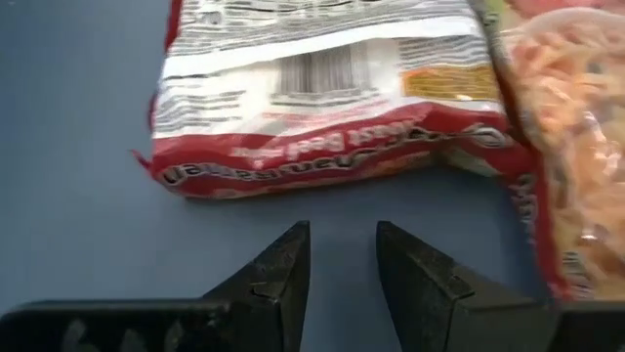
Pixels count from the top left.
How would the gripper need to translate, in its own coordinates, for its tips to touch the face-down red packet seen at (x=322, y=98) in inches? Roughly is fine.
0 inches to the left; 2 inches up; 0 inches forward.
